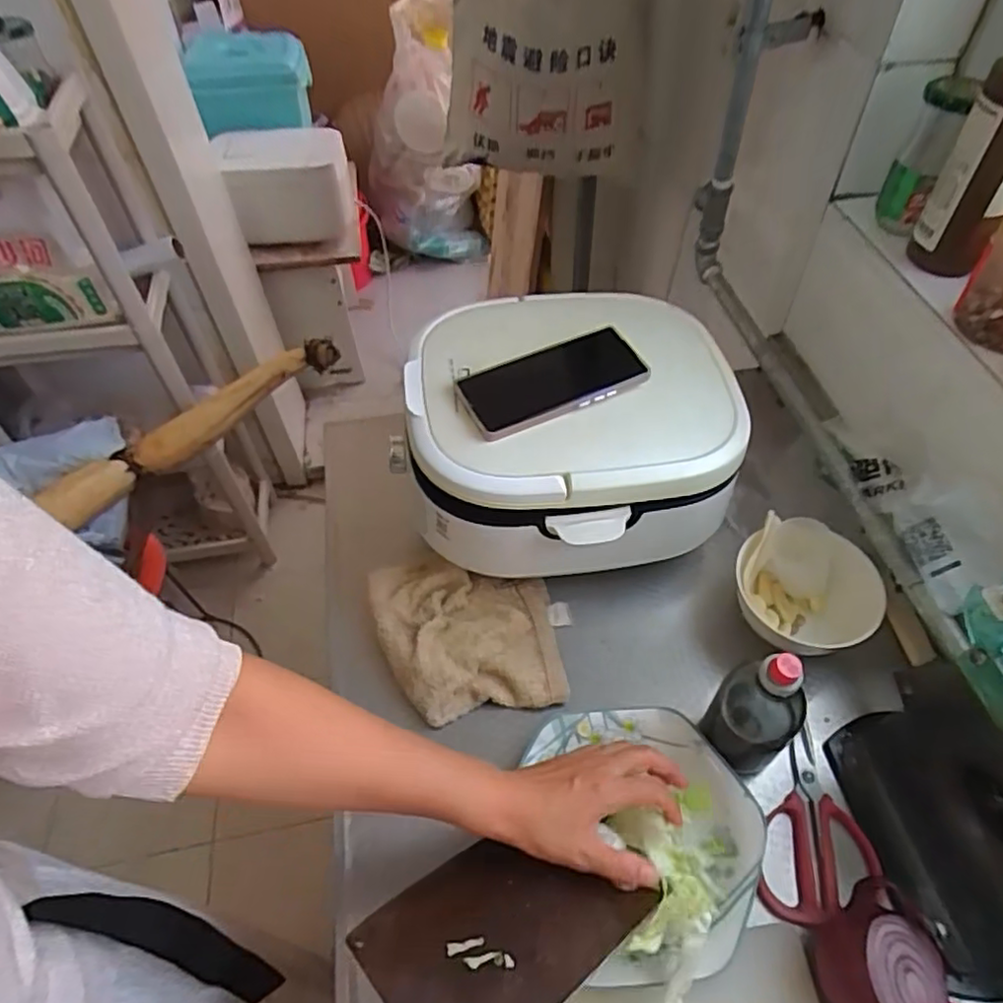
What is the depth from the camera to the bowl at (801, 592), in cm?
64.0
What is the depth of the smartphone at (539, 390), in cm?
59.4
